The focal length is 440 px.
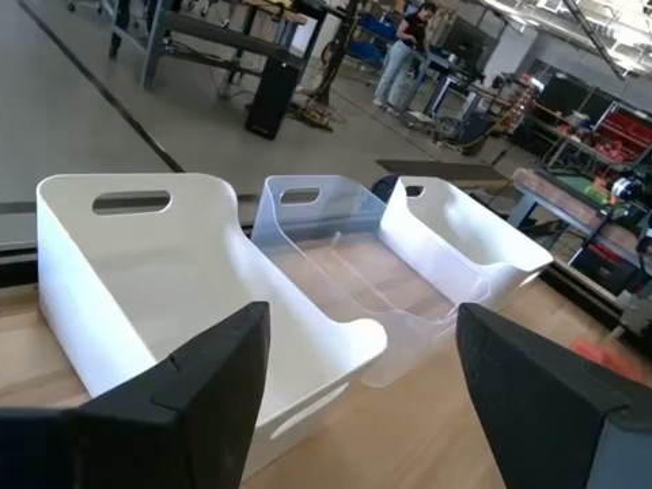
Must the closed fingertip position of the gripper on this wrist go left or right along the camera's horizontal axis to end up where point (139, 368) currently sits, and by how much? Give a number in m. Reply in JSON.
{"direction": "left", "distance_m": 0.090}

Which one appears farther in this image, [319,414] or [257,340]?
[319,414]

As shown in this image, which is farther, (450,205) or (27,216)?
(27,216)

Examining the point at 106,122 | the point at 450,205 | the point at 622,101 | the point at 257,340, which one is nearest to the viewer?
the point at 257,340

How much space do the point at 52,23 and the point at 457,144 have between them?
412.5cm

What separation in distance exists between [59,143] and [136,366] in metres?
2.496

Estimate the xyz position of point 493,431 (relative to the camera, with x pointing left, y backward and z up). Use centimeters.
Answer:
(-3.4, -8.9, -3.8)

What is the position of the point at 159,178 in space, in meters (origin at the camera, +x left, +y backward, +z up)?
(0.117, -0.312, 0.046)

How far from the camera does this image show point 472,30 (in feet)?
15.952

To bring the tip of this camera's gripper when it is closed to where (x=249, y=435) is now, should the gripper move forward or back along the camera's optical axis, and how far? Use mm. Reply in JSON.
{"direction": "back", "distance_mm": 22}

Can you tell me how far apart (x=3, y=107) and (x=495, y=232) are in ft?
8.735

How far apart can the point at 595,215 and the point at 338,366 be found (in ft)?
5.416

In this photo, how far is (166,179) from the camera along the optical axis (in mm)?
317

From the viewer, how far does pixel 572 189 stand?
173.7 cm

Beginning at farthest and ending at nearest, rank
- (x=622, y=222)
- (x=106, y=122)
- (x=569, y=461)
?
(x=106, y=122) > (x=622, y=222) > (x=569, y=461)

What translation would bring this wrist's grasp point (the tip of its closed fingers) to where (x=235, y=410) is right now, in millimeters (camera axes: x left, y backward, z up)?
(27, 32, -9)

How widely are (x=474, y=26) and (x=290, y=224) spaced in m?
5.271

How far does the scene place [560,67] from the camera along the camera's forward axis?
4.743m

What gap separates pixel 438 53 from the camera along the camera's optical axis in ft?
16.403

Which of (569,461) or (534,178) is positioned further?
(534,178)

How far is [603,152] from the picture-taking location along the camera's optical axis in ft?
14.728

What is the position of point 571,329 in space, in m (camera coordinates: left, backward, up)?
(-0.342, -0.604, -0.118)

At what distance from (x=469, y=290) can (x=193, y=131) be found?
2.944 meters

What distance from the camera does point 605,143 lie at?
4505 mm

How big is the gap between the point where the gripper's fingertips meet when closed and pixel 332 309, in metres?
0.302

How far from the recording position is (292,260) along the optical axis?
0.449 meters

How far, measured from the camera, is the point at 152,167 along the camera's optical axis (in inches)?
96.97
